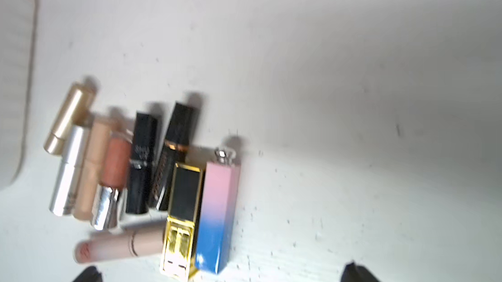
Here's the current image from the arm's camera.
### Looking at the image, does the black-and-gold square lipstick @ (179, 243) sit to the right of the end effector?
no

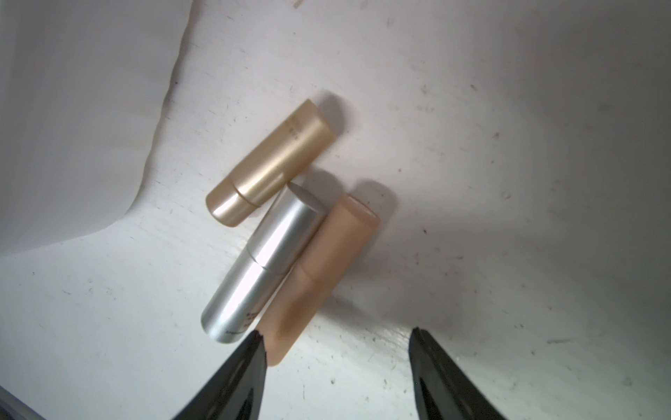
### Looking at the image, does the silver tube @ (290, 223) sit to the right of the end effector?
no

